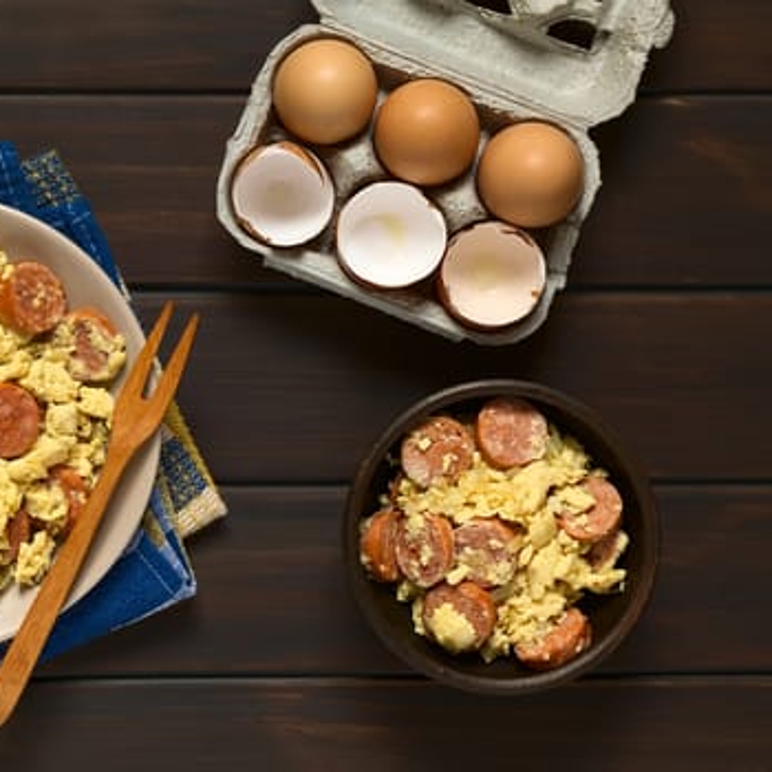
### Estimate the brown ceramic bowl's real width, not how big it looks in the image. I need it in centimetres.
13.4

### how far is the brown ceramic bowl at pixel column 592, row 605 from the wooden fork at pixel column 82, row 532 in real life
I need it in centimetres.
22.4

